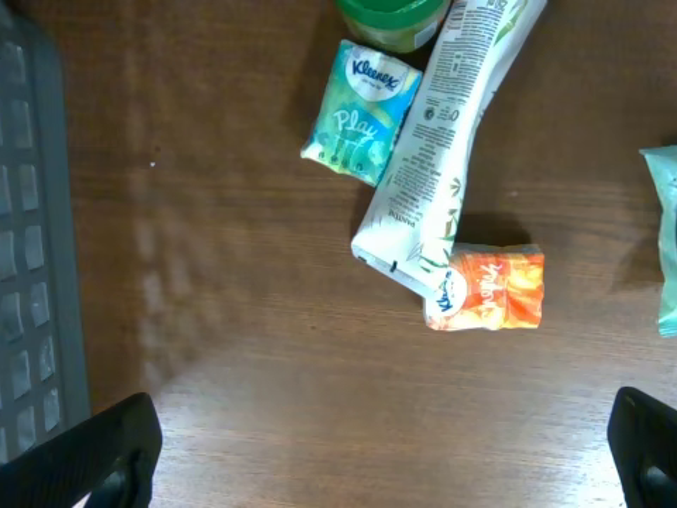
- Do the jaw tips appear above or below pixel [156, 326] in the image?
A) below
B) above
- A)
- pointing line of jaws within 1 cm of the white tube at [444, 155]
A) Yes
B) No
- B)
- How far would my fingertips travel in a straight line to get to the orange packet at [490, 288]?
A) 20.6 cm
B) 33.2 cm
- A)
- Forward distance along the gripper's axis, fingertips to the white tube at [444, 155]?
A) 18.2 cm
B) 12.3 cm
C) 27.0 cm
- A)
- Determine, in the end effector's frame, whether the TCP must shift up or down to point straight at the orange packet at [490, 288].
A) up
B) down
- B)
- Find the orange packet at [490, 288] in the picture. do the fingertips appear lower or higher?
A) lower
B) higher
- A)
